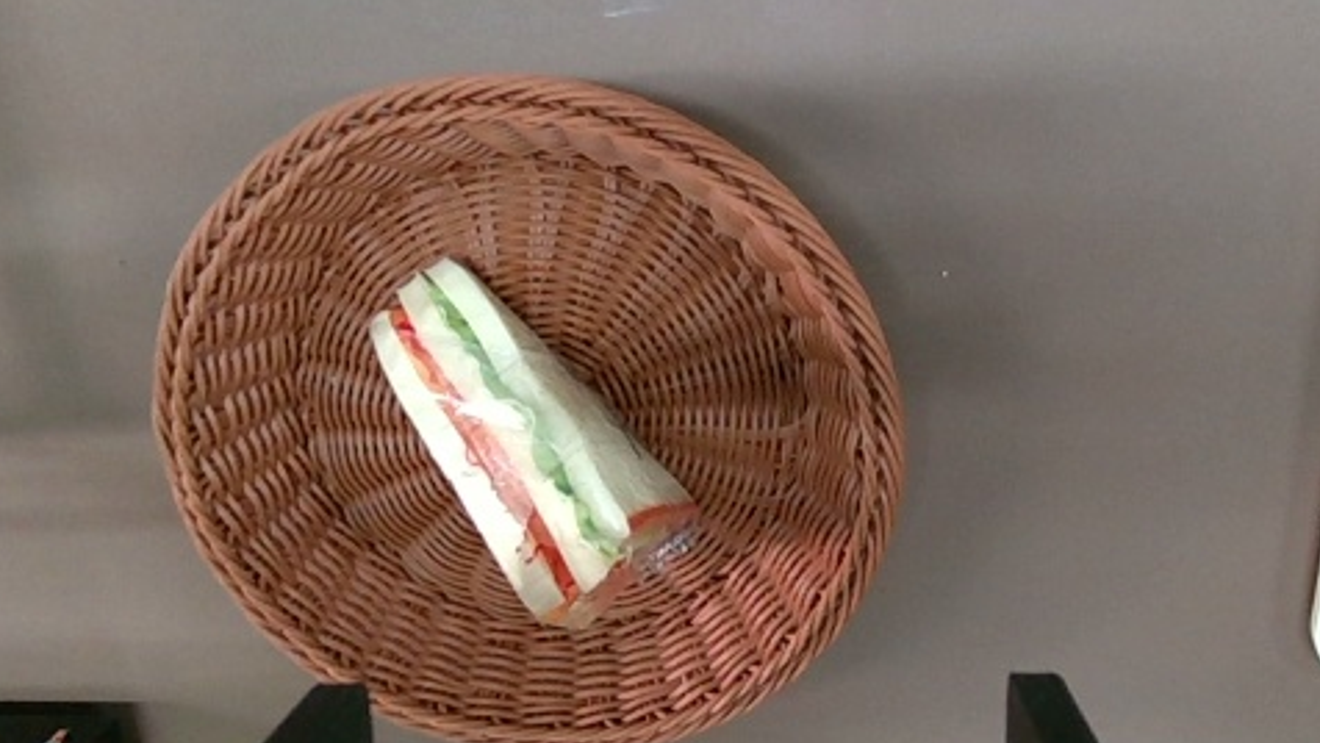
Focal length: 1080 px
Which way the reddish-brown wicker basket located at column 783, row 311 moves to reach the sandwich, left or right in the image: left.
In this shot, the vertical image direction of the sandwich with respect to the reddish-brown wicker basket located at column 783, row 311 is down.
